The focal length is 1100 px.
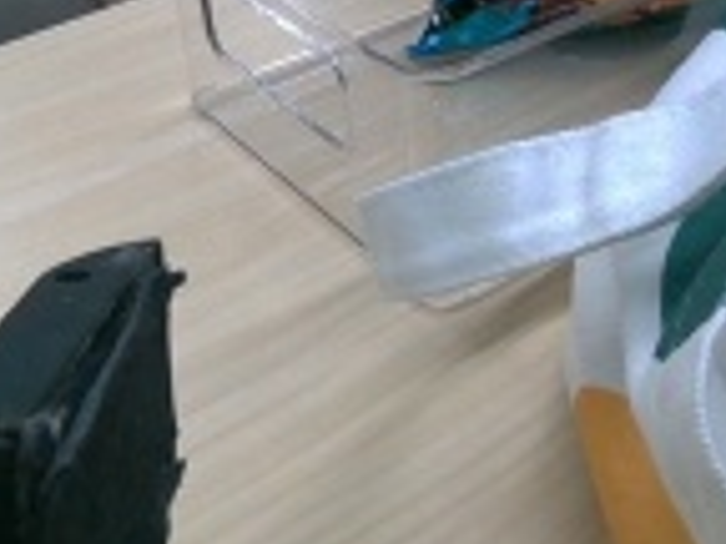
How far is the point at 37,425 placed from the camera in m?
0.07

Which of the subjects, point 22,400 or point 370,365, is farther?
point 370,365

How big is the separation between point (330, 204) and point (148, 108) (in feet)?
0.33

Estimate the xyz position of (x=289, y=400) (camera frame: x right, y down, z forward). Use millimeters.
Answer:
(-19, 34, 297)

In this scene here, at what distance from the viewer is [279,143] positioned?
0.37 m

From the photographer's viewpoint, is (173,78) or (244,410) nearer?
(244,410)

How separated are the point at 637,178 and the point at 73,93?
0.29 metres

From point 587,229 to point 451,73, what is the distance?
100mm

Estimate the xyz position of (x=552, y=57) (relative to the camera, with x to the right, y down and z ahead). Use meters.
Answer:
(0.052, -0.059, 0.296)

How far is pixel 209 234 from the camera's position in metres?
0.35

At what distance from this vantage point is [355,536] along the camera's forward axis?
0.26m

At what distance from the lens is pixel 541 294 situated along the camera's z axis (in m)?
0.33

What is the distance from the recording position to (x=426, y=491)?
27.2 cm

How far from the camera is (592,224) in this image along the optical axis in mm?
187

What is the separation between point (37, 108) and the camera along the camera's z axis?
0.41 meters

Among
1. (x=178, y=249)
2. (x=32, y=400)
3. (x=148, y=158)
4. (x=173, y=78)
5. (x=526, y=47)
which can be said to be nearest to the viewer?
(x=32, y=400)

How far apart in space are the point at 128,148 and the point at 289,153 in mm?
66

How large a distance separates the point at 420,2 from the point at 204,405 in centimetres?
23.2

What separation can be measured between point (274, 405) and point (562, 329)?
0.09m

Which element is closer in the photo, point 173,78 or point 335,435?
point 335,435

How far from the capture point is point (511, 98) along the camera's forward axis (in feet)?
0.96

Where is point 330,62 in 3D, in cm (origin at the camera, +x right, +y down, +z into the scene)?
(-0.9, -5.9, 30.6)

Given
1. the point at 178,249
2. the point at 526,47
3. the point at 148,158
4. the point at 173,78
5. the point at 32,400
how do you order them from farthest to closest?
1. the point at 173,78
2. the point at 148,158
3. the point at 178,249
4. the point at 526,47
5. the point at 32,400
